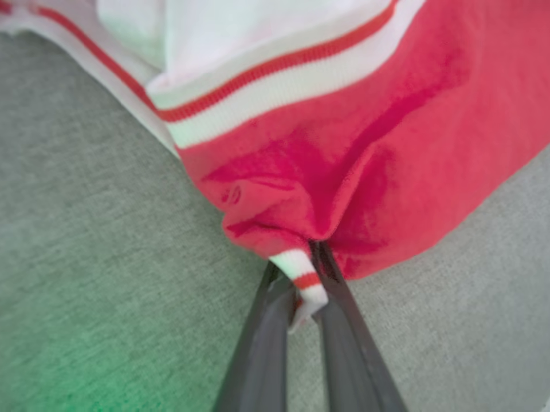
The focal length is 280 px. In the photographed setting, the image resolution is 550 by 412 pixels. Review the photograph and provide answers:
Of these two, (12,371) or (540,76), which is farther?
(540,76)

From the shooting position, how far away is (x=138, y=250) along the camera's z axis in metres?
0.08

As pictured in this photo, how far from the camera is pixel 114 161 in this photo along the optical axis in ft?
0.27

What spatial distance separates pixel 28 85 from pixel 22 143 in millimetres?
16

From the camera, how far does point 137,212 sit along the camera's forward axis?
0.272 feet

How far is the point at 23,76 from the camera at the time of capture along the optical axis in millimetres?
78

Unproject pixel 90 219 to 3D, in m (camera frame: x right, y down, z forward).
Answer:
(-0.049, 0.003, 0.081)

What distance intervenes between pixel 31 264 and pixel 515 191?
0.689ft

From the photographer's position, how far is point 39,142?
0.258 ft

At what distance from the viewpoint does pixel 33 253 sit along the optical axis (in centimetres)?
7.8

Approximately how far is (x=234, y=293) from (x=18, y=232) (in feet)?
0.19

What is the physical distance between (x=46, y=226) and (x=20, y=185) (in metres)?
0.01

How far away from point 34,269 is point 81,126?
0.130 feet

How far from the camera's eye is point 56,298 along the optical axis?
79 mm

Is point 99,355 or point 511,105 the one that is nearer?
point 99,355

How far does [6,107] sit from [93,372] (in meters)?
0.07

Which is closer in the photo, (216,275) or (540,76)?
(216,275)

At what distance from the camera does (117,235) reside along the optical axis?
0.268 ft

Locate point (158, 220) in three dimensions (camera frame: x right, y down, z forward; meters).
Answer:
(-0.033, 0.004, 0.084)

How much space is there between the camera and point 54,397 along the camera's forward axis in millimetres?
79

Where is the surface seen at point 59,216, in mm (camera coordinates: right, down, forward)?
(-57, 3, 79)
